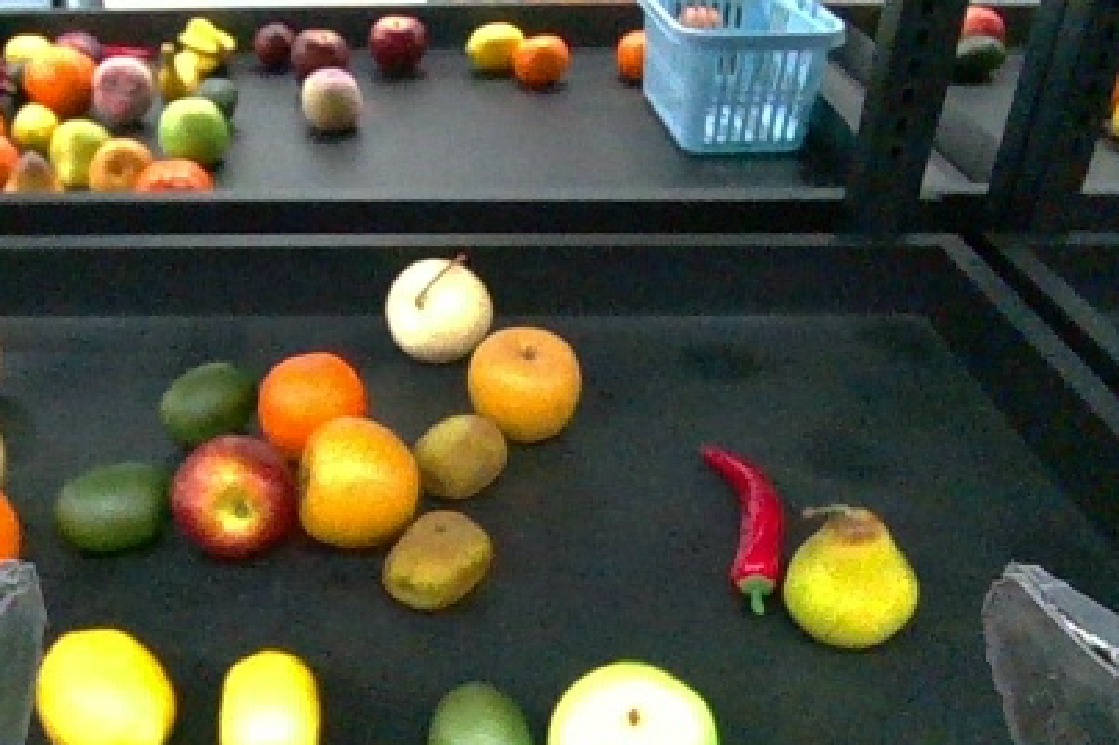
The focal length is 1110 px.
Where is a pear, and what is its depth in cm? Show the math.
Position in the image: (854, 585)
Endpoints: (793, 552), (918, 611)
Apparent size = √((918 - 793)² + (611 - 552)²) = 138 px
Physical size ≈ 7.8 cm
Depth = focal length · physical size / apparent size = 1110 · 7.8 / 138 = 62.7 cm
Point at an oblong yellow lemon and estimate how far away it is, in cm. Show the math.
Position in the image: (267, 721)
Endpoints: (217, 722), (322, 722)
Apparent size = 322 - 217 = 105 px
Physical size ≈ 5.4 cm
Depth = focal length · physical size / apparent size = 1110 · 5.4 / 105 = 57.1 cm
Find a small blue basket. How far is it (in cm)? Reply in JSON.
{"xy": [740, 59], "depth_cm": 140.1}
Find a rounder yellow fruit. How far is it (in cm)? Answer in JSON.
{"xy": [106, 699], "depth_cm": 56.5}
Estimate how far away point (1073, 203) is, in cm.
103.8
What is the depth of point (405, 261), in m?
0.995
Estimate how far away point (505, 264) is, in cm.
100.3
